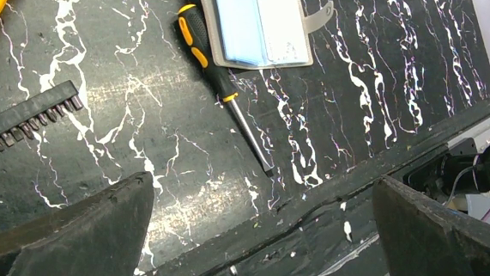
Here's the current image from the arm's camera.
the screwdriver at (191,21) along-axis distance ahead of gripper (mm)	235
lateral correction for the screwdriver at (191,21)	left
